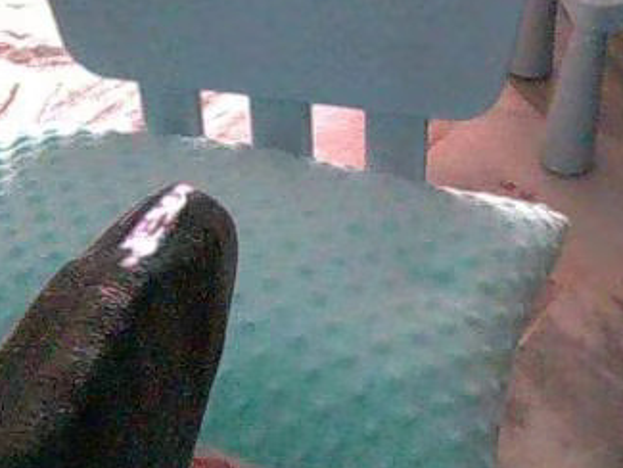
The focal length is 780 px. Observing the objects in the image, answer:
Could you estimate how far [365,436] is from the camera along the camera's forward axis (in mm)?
409

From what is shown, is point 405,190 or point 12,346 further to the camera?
point 405,190

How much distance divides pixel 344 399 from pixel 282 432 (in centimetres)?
3.6

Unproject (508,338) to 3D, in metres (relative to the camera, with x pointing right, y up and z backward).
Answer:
(0.112, -0.060, -0.441)

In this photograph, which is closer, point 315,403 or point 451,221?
point 315,403

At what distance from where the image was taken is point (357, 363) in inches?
16.54

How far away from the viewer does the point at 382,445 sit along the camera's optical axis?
16.00 inches

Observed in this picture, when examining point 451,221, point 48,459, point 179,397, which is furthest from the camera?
point 451,221

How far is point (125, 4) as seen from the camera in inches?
22.71

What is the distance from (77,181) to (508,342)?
0.301 metres

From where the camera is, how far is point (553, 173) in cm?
116.6

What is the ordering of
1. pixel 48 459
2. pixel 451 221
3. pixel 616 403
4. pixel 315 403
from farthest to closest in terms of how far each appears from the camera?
1. pixel 616 403
2. pixel 451 221
3. pixel 315 403
4. pixel 48 459

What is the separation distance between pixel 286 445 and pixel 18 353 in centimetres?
36.3

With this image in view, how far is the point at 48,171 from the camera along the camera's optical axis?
559 mm

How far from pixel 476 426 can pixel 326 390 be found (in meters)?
0.080

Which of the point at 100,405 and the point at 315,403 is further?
the point at 315,403

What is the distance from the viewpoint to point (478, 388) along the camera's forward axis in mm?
416

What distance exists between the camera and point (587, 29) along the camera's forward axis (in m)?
0.984

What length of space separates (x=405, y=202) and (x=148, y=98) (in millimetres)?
235

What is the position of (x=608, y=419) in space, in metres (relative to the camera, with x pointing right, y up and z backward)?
(0.344, -0.216, -0.889)

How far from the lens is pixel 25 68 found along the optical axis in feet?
4.962

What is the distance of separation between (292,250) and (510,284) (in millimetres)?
132

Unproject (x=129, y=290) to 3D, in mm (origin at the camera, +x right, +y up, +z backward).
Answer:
(-16, -5, -75)
